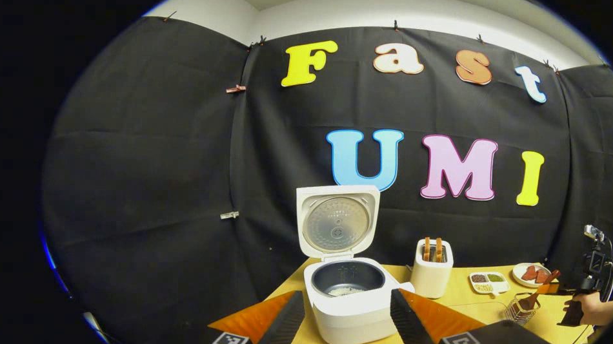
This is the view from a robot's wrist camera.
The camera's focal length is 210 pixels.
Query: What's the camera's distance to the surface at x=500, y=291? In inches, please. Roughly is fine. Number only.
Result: 13
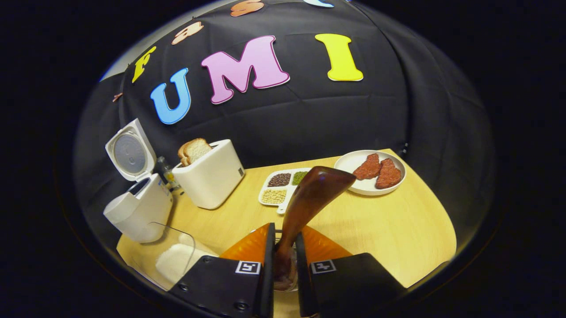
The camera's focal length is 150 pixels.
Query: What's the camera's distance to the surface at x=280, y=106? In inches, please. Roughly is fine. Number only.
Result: 20
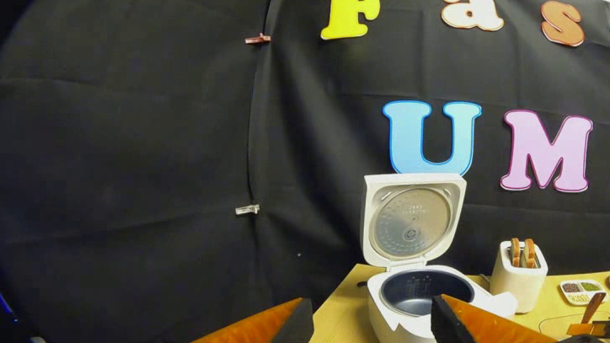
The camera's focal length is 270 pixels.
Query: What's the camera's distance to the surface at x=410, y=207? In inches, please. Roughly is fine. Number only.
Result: 21
